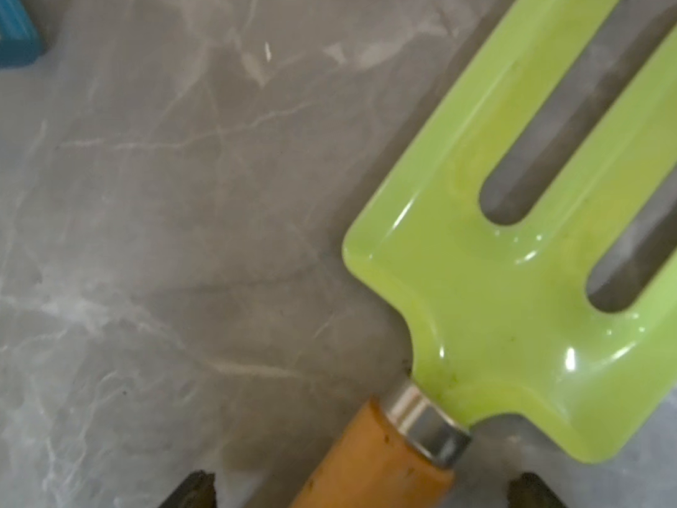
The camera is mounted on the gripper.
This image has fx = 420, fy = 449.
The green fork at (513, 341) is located 4.9 cm from the end effector's fingertips.
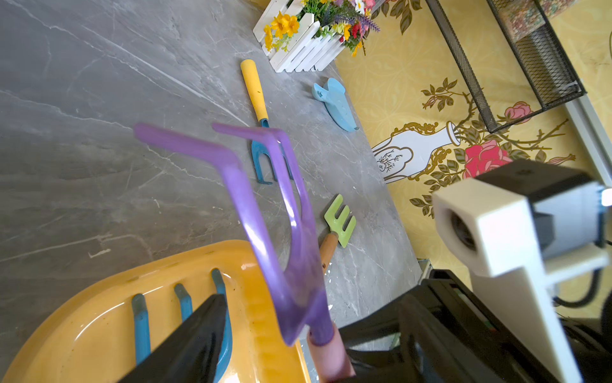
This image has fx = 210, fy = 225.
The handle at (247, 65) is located 36.6 cm from the end effector's fingertips.
